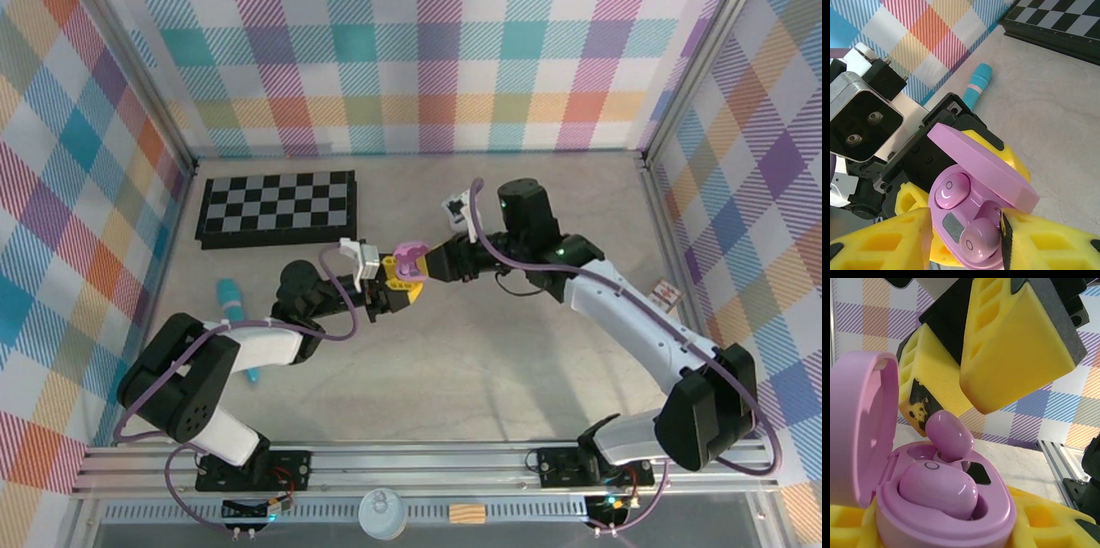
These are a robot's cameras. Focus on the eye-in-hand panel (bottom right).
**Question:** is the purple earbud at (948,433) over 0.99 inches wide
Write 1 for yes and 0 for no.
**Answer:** 0

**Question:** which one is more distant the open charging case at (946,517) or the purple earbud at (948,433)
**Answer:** the purple earbud

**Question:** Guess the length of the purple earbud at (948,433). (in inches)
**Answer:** approximately 0.8 inches

